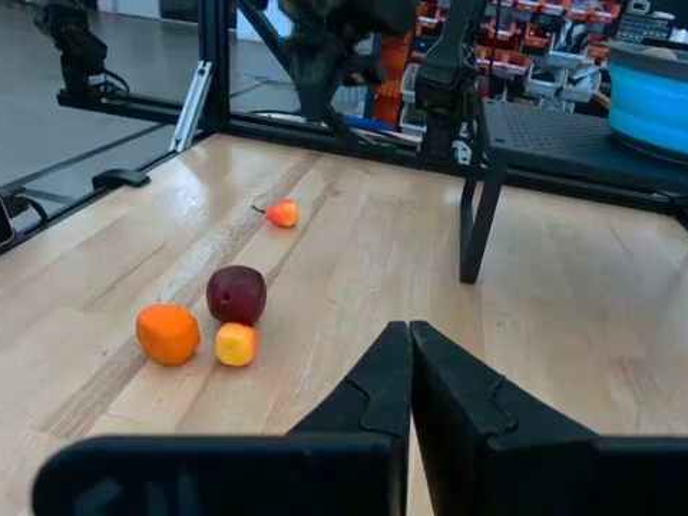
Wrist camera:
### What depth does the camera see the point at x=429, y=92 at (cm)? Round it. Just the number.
67

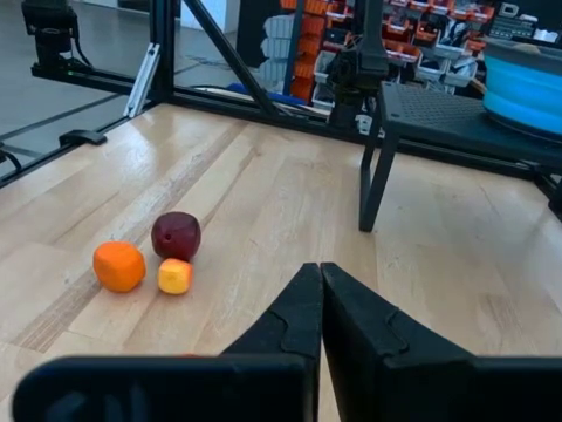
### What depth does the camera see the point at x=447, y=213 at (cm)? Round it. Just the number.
53

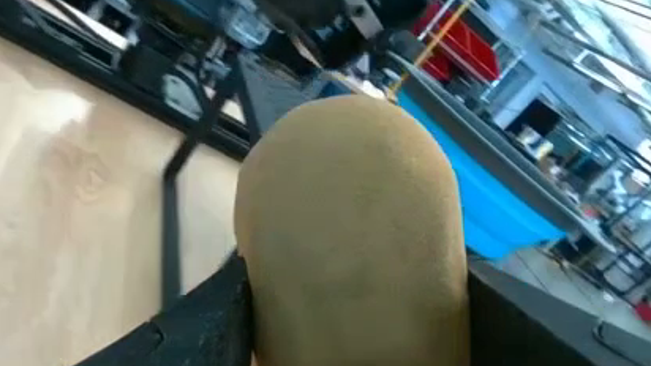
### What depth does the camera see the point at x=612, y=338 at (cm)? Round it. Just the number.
7

